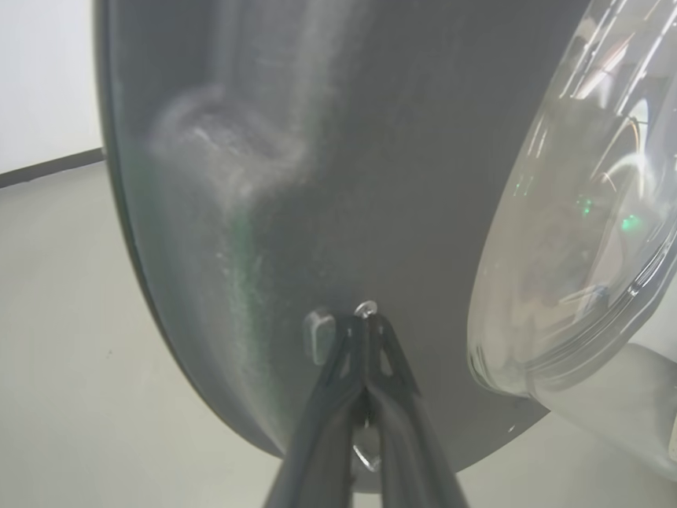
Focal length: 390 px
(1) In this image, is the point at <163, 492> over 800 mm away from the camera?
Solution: Nope
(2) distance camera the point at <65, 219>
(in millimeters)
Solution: 1060 mm
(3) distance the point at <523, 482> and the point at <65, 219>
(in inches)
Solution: 45.9 in
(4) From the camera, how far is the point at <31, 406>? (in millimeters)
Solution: 665 mm
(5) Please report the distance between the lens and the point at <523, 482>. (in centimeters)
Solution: 47.9 cm
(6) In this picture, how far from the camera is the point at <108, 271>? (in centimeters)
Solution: 88.4 cm
